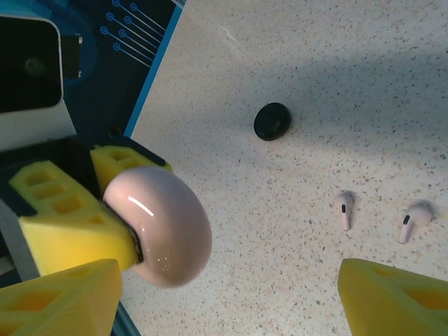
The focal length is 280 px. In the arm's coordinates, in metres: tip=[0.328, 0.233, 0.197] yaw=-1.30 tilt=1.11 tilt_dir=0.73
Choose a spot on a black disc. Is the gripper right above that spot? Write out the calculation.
Black disc: pixel (272, 120)
Spot straight below the gripper: (388, 291)
Offset right in the picture ≈ -0.073 m
Offset up in the picture ≈ 0.193 m
Picture right, in the arm's axes = (cos(yaw), sin(yaw)) = (cos(-1.30), sin(-1.30)) = (0.267, -0.964)
Picture up, in the arm's axes = (-sin(yaw), cos(yaw)) = (0.964, 0.267)
Move = offset right × picture right + offset up × picture up = -0.073 × (0.267, -0.964) + 0.193 × (0.964, 0.267) = (0.167, 0.122) m
New position = tip + move = (0.328, 0.233) + (0.167, 0.122) = (0.495, 0.355) m
Length of the move = √(0.167² + 0.122²) = 0.207 m
Lined up (within 0.02 m)? 0.207 ≥ 0.02, so no
